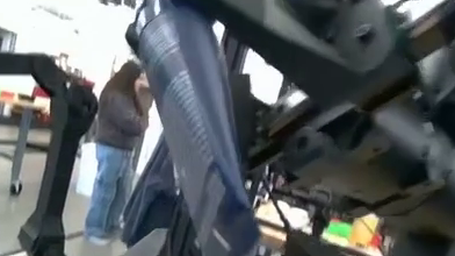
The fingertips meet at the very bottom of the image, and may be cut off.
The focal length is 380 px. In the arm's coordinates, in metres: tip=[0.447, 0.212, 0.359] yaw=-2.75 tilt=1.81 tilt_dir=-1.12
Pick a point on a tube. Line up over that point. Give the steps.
Tube: pixel (188, 139)
Spot straight below the gripper: (233, 247)
Offset right in the picture ~ -0.021 m
Offset up in the picture ~ 0.018 m
Picture right, in the arm's axes = (cos(yaw), sin(yaw)) = (cos(-2.75), sin(-2.75)) = (-0.924, -0.382)
Picture up, in the arm's axes = (-sin(yaw), cos(yaw)) = (0.382, -0.924)
Move = offset right * picture right + offset up * picture up = -0.021 * (-0.924, -0.382) + 0.018 * (0.382, -0.924) = (0.026, -0.009) m
Goal = tip + move = (0.447, 0.212) + (0.026, -0.009) = (0.473, 0.203) m
Distance to move = sqrt(0.026**2 + (-0.009)**2) = 0.028 m
Lined up before moving (within 0.02 m)? 0.028 >= 0.02, so no
